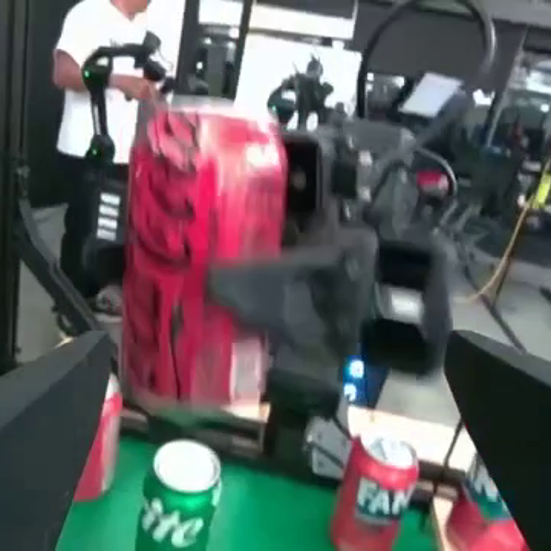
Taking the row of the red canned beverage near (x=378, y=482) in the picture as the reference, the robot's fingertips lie above it.
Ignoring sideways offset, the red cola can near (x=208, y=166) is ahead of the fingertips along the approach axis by 0.088 m.
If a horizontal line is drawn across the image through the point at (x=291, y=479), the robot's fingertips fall above it.
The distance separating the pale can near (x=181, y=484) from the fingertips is 0.312 m.
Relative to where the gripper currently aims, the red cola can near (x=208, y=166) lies 0.022 m to the left and 0.028 m up.
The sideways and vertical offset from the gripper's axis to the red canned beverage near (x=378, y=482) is 0.114 m to the right and 0.281 m down.
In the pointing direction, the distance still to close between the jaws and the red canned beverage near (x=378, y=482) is 0.255 m.
